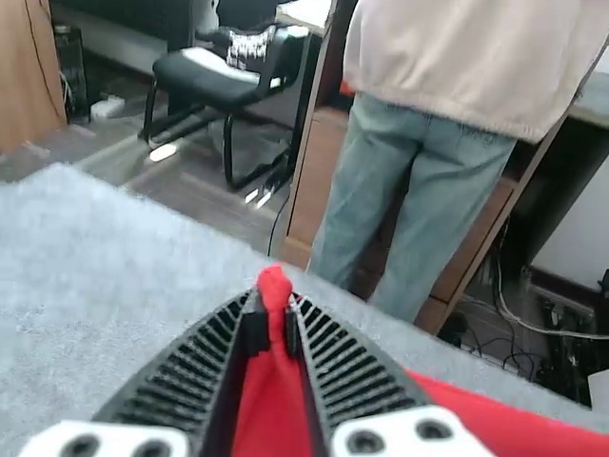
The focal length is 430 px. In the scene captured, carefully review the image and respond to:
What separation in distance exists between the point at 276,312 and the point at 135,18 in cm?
230.5

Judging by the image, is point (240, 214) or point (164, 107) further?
point (164, 107)

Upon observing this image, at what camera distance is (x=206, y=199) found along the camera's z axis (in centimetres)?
180.2

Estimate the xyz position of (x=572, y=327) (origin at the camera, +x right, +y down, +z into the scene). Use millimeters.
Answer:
(950, 350, 1489)

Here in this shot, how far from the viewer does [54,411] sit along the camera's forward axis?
308mm

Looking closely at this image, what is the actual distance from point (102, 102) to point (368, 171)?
1.86 meters

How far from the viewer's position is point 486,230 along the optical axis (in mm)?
1034

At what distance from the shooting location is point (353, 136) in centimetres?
89.0

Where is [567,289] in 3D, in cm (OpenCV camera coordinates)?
(98.9, 23.3, 157.9)

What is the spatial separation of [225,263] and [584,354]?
1334 mm

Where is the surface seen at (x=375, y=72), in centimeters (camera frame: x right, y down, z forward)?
(13.9, -26.4, 75.1)

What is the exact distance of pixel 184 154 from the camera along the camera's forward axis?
2027 mm

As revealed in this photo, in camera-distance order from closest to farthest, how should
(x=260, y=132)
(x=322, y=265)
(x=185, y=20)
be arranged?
1. (x=322, y=265)
2. (x=185, y=20)
3. (x=260, y=132)

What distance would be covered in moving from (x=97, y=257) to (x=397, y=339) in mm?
306

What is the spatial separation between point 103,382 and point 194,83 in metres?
1.48

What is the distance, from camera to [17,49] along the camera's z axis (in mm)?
1692

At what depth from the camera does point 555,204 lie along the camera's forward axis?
150.8cm

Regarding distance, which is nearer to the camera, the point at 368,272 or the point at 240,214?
the point at 368,272

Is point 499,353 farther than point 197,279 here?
Yes

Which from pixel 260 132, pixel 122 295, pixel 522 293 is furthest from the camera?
pixel 260 132

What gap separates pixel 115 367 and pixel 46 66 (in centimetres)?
192.2

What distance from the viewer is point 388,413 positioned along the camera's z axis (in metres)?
0.08

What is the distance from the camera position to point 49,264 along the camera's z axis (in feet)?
1.35
